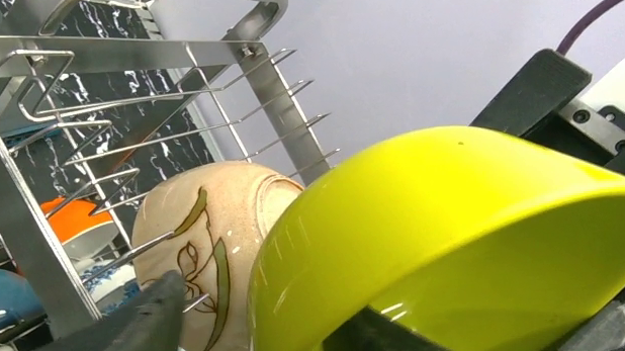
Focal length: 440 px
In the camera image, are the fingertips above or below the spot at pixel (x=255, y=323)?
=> above
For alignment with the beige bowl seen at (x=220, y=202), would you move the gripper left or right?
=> left
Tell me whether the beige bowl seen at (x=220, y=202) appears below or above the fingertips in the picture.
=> above
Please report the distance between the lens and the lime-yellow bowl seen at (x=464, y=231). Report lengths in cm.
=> 7.8 cm
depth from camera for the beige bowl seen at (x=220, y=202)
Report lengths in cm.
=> 20.8 cm
